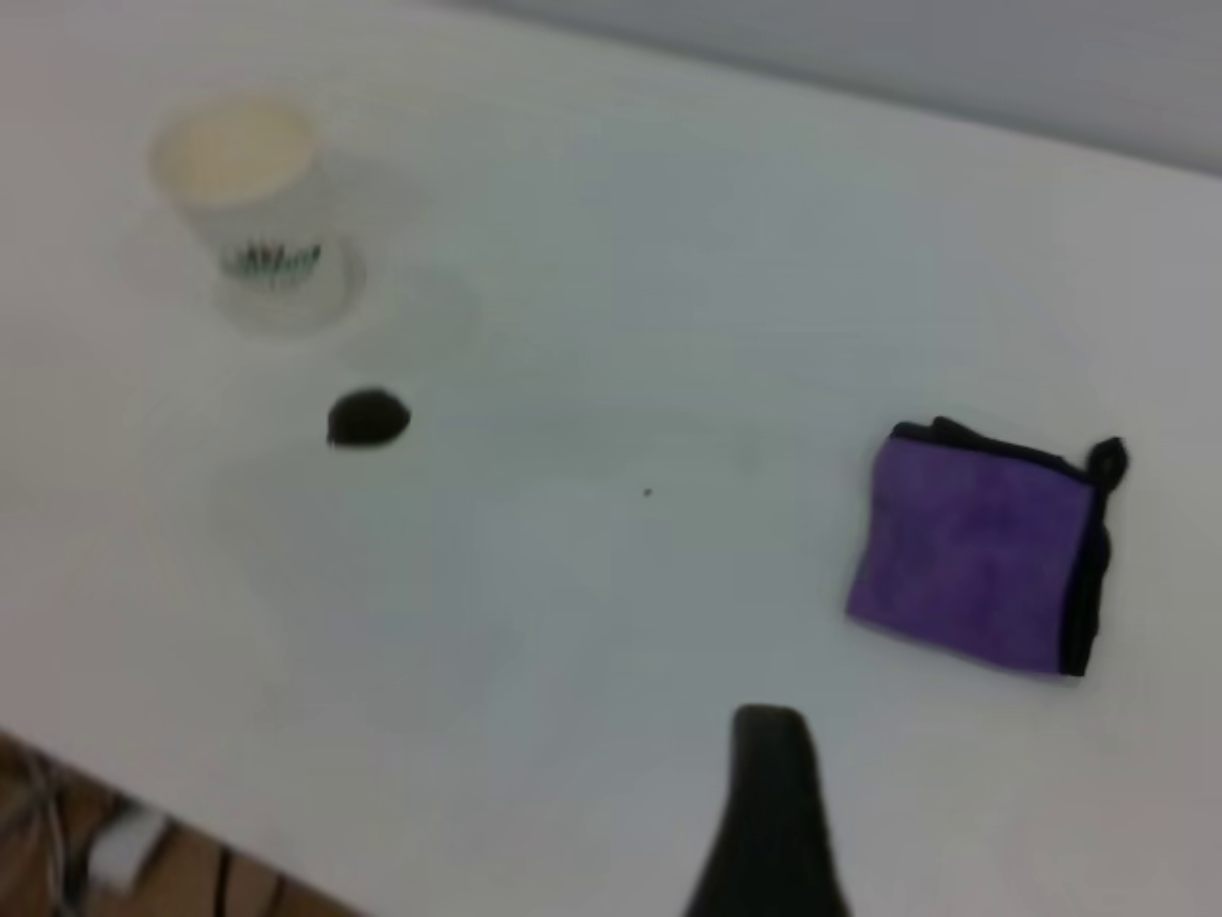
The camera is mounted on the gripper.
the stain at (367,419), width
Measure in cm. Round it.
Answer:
5
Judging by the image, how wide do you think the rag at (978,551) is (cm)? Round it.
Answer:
11
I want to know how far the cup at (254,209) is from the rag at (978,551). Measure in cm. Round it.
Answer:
40
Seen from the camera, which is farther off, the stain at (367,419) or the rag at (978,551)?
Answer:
stain
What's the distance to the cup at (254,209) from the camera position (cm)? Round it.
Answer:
59
